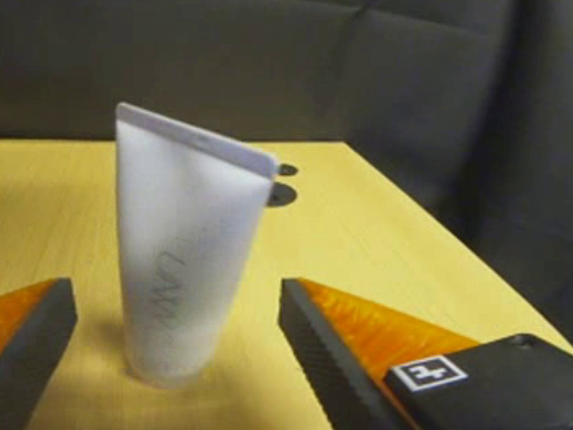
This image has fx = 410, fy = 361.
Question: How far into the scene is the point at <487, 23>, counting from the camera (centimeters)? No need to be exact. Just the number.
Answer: 50

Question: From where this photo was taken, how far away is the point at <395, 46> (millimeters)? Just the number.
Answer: 481

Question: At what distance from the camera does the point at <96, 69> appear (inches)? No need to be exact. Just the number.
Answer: 15

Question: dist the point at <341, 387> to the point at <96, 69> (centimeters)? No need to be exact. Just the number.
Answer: 41

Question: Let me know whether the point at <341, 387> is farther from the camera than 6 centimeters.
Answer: Yes.

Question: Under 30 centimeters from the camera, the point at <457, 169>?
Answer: No.

